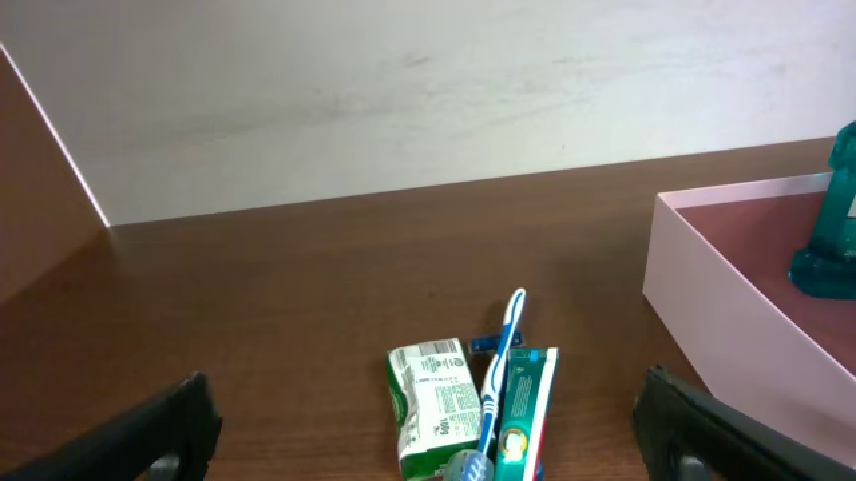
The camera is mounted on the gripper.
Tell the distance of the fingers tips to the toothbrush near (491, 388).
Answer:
0.191 meters
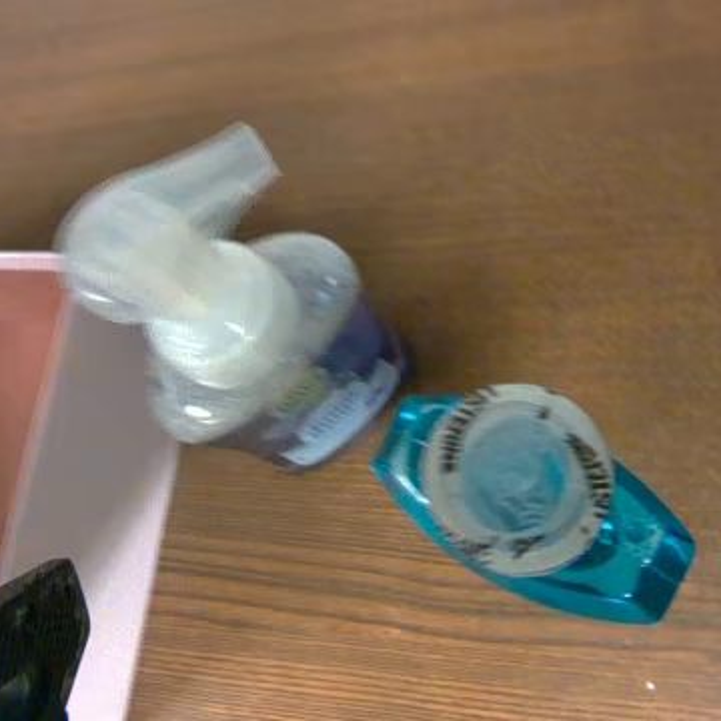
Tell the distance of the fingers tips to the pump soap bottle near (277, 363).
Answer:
0.115 meters
